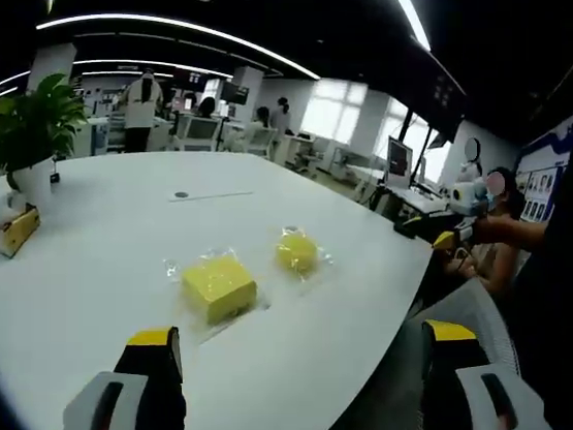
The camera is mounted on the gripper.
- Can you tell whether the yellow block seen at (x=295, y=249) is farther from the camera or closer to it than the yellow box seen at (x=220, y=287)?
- Farther
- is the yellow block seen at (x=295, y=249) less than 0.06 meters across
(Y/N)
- N
